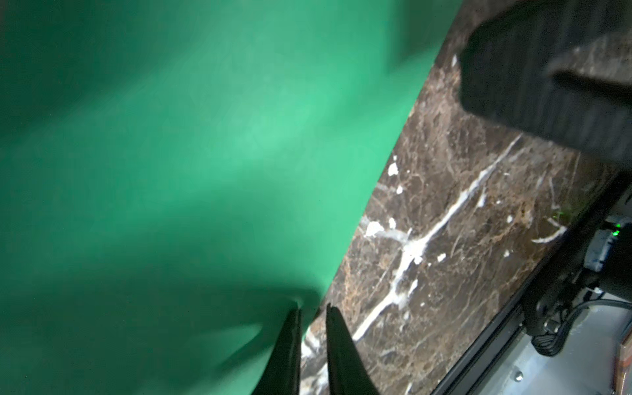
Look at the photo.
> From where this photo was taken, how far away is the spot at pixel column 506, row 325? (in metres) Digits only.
0.192
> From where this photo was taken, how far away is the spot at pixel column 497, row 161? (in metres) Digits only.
0.137
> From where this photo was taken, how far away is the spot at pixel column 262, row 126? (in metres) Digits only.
0.068
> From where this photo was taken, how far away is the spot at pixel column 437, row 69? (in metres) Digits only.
0.102
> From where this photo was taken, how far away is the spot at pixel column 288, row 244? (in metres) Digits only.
0.086
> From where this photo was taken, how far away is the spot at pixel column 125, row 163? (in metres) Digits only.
0.059
